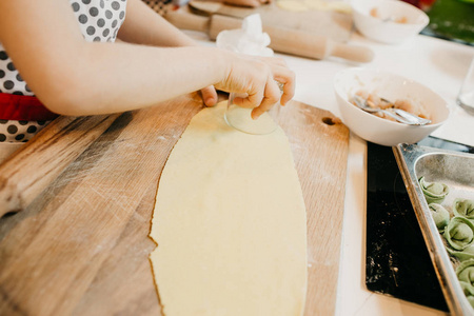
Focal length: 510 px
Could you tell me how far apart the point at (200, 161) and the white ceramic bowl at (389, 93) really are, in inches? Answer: About 13.0 in.
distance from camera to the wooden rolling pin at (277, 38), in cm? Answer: I'd say 87.1 cm.
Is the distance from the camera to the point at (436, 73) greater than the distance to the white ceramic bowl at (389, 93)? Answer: Yes
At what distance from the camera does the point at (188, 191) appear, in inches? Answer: 23.1 in or so.
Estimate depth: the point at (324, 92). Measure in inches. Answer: Maybe 32.1 in.
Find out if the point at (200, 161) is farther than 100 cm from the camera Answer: No
